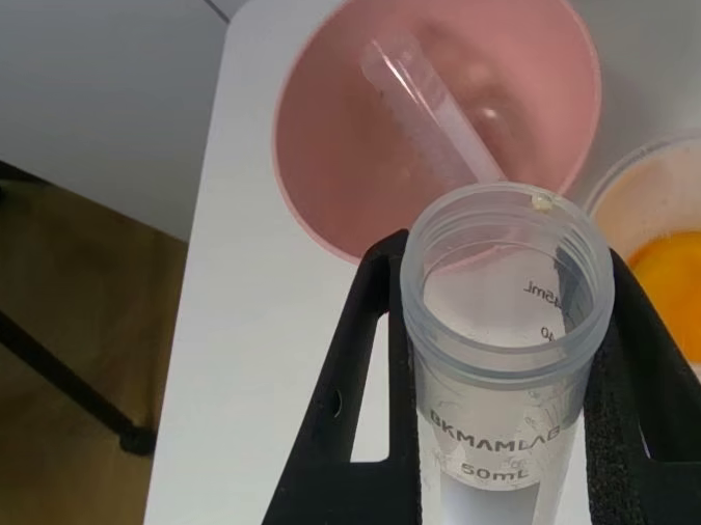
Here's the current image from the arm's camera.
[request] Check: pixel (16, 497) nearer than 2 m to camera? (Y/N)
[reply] Y.
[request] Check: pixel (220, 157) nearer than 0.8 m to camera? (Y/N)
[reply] Y.
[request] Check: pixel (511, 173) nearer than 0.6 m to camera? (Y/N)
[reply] Y.
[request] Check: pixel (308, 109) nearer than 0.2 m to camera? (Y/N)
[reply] N.
